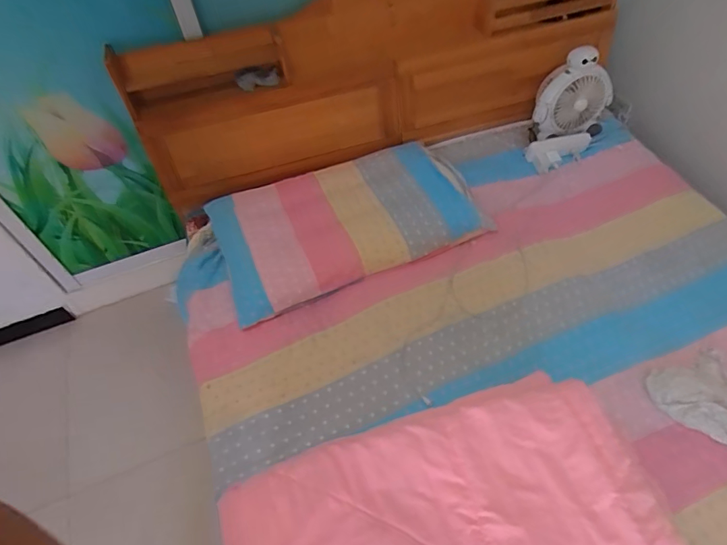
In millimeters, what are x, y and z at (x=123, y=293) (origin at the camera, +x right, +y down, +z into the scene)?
(-974, 86, 1849)

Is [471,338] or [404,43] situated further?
[404,43]

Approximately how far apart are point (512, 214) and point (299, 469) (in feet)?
3.24

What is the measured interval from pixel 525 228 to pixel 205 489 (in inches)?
50.20

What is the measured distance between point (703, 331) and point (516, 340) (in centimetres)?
46.7

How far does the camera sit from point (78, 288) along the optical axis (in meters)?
1.78

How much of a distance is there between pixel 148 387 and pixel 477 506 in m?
1.49

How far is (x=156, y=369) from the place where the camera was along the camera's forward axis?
5.710 feet

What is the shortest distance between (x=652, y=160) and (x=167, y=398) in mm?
1791

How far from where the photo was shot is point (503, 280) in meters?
1.16

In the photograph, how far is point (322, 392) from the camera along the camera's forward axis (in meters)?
1.04

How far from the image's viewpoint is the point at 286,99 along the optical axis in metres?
1.31

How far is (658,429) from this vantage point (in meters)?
0.91

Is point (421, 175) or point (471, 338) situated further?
point (421, 175)

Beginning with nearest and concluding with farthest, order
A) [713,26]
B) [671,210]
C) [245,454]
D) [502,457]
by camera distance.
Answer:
1. [502,457]
2. [245,454]
3. [671,210]
4. [713,26]

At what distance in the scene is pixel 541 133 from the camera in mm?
1428

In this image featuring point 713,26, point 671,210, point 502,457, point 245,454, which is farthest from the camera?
point 713,26

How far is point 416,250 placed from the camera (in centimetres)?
120.1

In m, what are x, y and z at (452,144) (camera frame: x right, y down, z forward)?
(0.298, -0.426, 1.518)

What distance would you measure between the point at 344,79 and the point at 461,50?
0.35 m

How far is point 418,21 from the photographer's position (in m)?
1.23

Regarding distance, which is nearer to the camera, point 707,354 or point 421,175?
point 707,354

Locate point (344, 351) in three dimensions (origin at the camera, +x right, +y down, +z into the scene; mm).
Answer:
(-46, 191, 1096)
